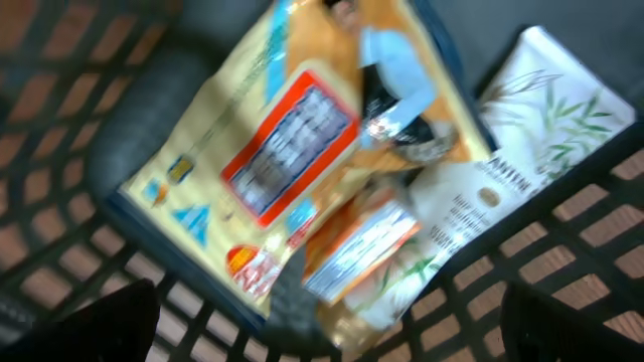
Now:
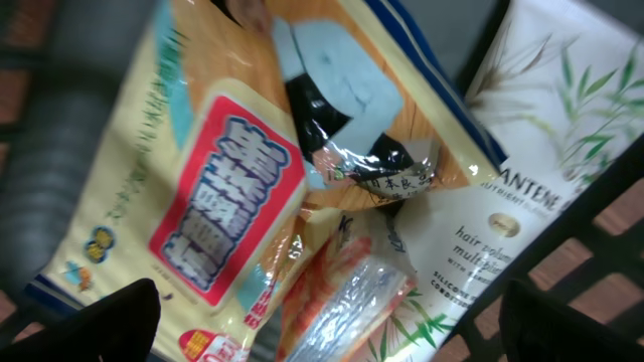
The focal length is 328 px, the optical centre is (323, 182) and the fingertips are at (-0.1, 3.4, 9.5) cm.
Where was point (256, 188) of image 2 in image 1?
[318, 141]
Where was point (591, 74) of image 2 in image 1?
[566, 102]
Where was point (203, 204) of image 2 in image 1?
[273, 148]
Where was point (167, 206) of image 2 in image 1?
[243, 146]
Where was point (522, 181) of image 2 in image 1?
[507, 168]
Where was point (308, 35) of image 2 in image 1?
[383, 39]
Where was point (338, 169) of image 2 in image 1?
[384, 134]
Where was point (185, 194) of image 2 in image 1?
[261, 138]
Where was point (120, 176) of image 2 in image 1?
[212, 117]
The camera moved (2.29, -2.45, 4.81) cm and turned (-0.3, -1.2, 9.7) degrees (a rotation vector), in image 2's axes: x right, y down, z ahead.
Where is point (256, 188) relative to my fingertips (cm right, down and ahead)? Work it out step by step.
In image 1: (318, 141)
Lens distortion: small
With the camera's turn undone = (318, 141) rotated by (0.3, 1.2, -9.7) degrees = (318, 140)
Disparity in x = 318 - 256 = 62 px
Pixels from centre = 318 - 323 = -5 px
Depth = (focal length * move right - pixels from centre * move ahead) / disparity = (328 * 2.29 - (-5) * 4.81) / 62 = (751.12 - (-24.05)) / 62 = 775.17 / 62 = 12.5 cm
Right of the camera = (x - centre x) * depth / focal length = (256 - 323) * 12.5 / 328 = -2.6 cm
Down from the camera = (y - centre y) * depth / focal length = (188 - 182) * 12.5 / 328 = 0.2 cm
Offset = (right, down, depth) - fingertips = (-2.6, 0.2, 12.5) - (-0.1, 3.4, 9.5) = (-2.5, -3.2, 3.0) cm
Would the fingertips close on that exact spot? no
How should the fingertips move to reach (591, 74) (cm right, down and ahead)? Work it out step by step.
In image 1: (566, 102)
Lens distortion: small
With the camera's turn undone = (566, 102) rotated by (0.3, 1.2, -9.7) degrees = (560, 58)
Disparity in x = 560 - 591 = -31 px
Pixels from centre = 560 - 323 = 237 px
Depth = (focal length * move right - pixels from centre * move ahead) / disparity = (328 * 2.29 - 237 * 4.81) / (-31) = (751.12 - 1139.97) / (-31) = -388.85 / (-31) = 12.5 cm
Right of the camera: about 10.4 cm
Down from the camera: about -4.2 cm
Offset = (right, down, depth) - fingertips = (10.4, -4.2, 12.5) - (-0.1, 3.4, 9.5) = (10.5, -7.6, 3.0) cm
Would the fingertips close on that exact spot? no
